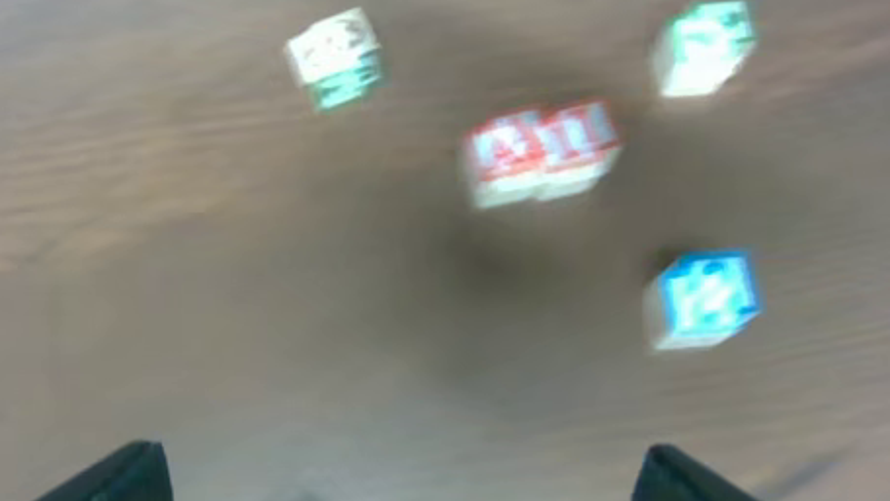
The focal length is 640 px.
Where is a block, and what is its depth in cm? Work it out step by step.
Location: (707, 43)
Edge pixels: (698, 5), (708, 92)
Size in pixels = √((708 − 698)² + (92 − 5)²) = 88 px
Physical size ≈ 4.5 cm
Depth = focal length × physical size / size in pixels = 640 × 4.5 / 88 = 32.7 cm
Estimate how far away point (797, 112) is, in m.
0.33
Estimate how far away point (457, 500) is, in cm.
28.1
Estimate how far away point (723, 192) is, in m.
0.32
